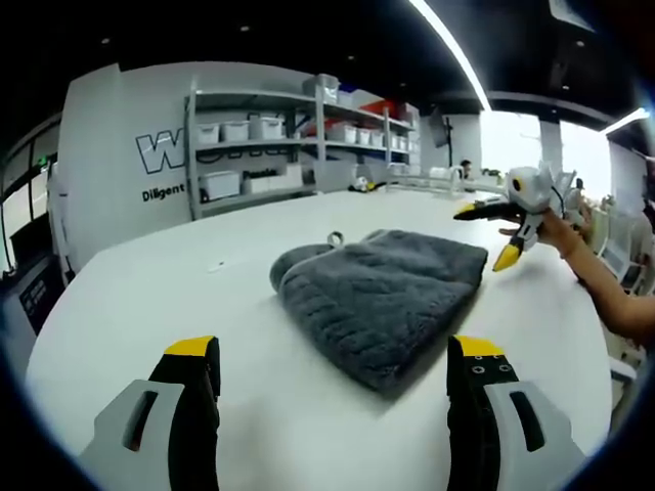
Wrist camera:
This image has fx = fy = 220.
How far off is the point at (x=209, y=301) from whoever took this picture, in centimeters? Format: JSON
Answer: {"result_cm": 25}
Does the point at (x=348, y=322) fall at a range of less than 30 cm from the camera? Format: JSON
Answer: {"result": true}
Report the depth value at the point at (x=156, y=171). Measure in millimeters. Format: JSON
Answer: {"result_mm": 1702}
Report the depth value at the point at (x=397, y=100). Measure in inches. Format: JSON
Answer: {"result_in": 168}
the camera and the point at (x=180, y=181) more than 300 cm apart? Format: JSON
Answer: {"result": false}
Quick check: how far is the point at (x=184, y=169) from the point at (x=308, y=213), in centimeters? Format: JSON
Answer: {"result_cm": 213}
